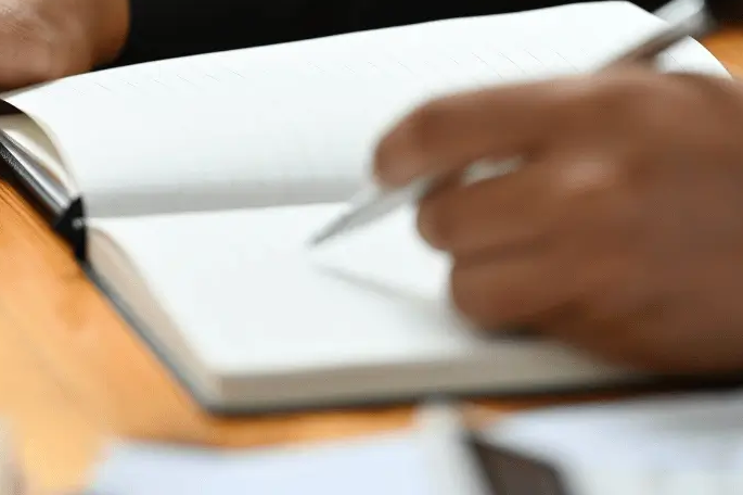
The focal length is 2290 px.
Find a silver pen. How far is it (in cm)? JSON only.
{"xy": [388, 202], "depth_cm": 59.3}
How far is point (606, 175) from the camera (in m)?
0.568
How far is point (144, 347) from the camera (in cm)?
59.1
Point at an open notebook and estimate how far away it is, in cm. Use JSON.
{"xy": [270, 187], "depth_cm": 64.6}
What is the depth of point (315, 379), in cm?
56.3
